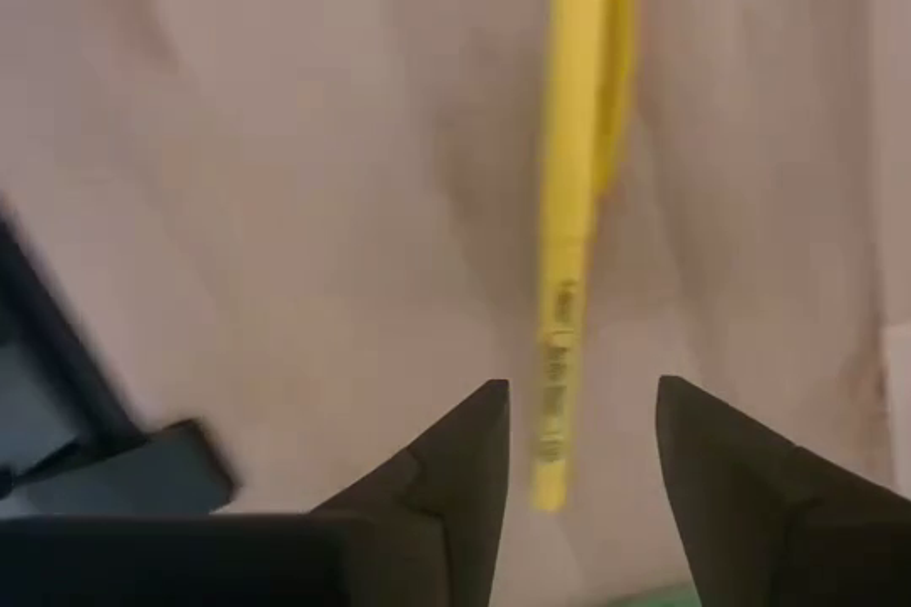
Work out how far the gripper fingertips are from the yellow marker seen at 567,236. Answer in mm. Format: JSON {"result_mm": 36}
